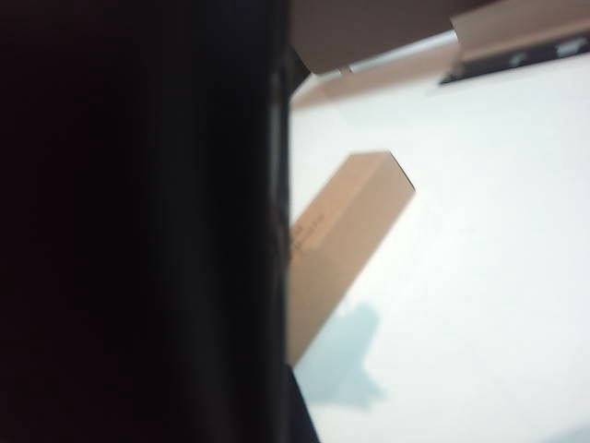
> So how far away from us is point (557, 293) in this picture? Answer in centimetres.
30.9
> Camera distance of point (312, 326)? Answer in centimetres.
42.4
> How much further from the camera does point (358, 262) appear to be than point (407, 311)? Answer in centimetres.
7.2
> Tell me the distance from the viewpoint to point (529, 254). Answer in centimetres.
34.7
